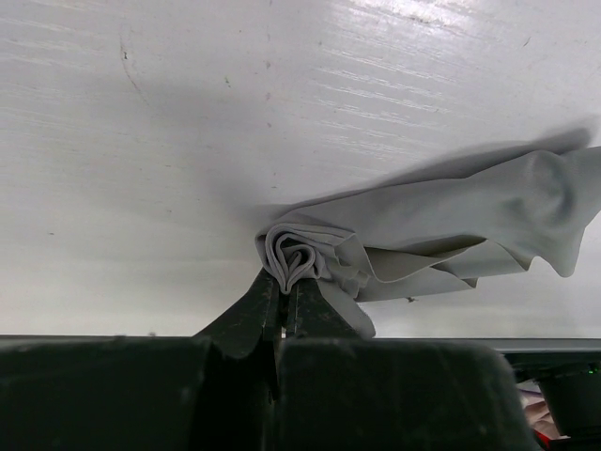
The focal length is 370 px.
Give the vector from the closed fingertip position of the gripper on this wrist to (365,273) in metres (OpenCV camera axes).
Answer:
(0.033, 0.003, 0.013)

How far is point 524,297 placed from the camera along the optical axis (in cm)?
22.8

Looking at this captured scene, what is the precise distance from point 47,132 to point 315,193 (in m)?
0.077

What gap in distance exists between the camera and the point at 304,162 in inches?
4.37

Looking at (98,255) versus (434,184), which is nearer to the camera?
(434,184)

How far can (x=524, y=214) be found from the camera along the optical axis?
0.132 m

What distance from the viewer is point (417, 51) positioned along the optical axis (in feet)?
0.275

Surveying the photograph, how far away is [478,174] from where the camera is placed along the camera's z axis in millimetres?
120

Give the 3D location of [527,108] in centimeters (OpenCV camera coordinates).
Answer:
(6.2, -3.4, 10.1)

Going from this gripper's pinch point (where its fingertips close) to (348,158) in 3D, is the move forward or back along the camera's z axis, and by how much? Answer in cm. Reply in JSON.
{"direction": "back", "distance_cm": 3.8}

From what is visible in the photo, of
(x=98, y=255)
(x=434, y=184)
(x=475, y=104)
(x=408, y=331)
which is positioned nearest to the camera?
(x=475, y=104)

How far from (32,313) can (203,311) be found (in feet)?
0.274

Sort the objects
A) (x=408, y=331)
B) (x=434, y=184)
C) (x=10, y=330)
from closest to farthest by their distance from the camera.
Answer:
1. (x=434, y=184)
2. (x=10, y=330)
3. (x=408, y=331)

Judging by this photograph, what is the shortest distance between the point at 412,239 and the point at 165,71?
0.104 metres

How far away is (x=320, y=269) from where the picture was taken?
136 mm

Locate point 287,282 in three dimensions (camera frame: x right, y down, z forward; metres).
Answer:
(-0.005, 0.017, 0.123)

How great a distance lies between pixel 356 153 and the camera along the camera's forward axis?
11.0 cm

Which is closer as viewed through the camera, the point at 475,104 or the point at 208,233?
the point at 475,104

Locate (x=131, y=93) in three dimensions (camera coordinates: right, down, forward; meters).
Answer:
(-0.041, -0.032, 0.086)

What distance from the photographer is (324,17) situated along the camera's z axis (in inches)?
2.98

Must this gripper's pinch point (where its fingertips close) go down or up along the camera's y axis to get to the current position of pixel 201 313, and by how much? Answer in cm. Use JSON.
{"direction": "down", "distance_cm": 2.9}

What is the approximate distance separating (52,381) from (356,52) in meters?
0.081

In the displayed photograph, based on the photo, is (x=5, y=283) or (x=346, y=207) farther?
(x=5, y=283)

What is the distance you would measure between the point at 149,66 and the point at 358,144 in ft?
0.188

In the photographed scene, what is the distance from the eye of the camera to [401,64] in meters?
0.086

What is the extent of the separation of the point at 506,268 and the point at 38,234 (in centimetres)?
19.1

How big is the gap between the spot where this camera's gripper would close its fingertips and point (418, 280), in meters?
0.063
